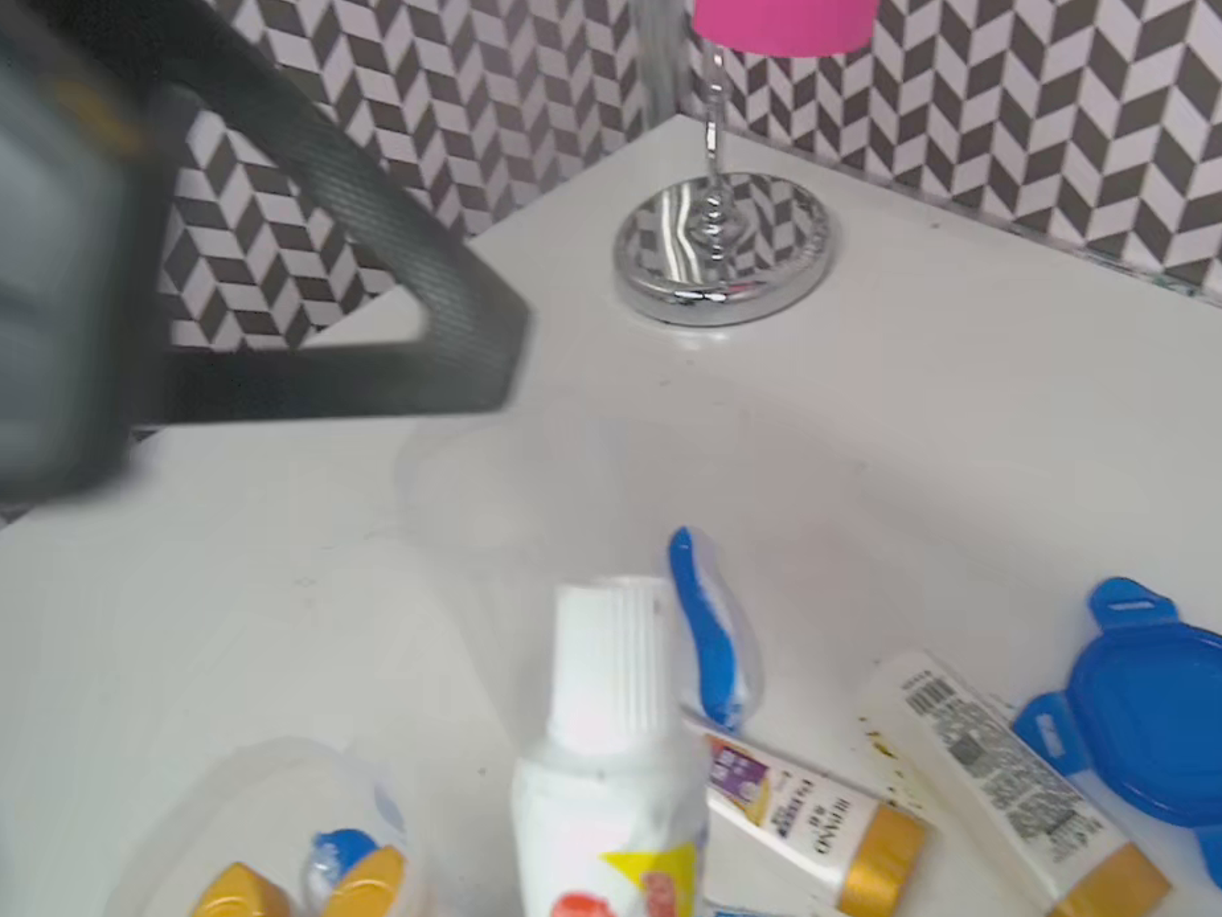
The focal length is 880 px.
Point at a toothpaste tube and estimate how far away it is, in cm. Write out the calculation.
Position in the image: (607, 843)
Edge pixels: (523, 898), (694, 898)
Size in the image = 694 - 523 = 171 px
Physical size ≈ 1.4 cm
Depth = focal length × physical size / size in the image = 880 × 1.4 / 171 = 7.2 cm
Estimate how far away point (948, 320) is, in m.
0.532
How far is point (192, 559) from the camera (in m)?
0.495
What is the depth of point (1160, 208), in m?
0.493
